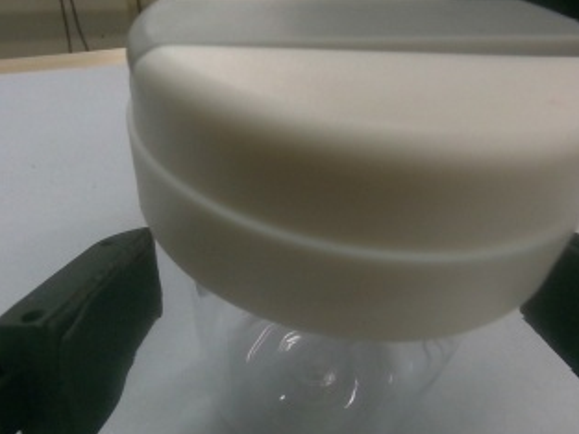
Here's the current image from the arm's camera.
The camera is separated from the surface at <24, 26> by 116 cm.
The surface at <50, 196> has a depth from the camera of 21 cm.
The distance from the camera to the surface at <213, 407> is 13 cm.
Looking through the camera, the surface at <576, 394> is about 14 cm away.
